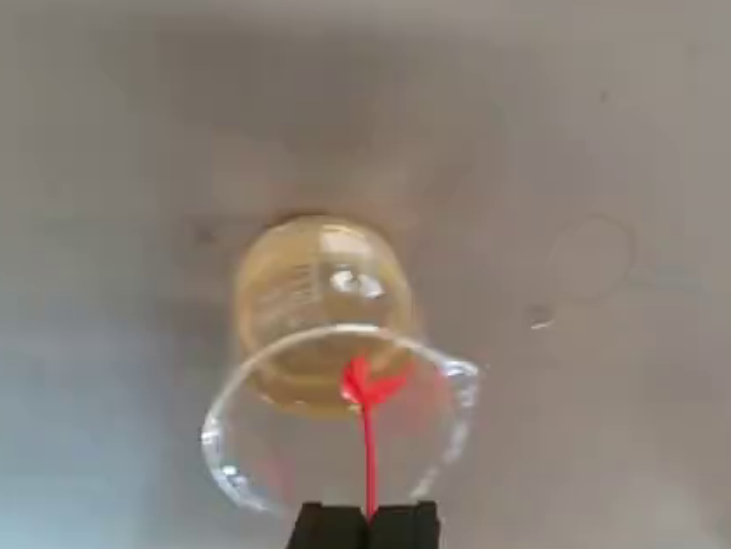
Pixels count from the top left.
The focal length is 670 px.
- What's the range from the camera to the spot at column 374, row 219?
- 27.2 centimeters.
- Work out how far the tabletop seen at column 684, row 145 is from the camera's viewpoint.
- 27.0 centimeters.
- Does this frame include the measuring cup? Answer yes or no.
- Yes.
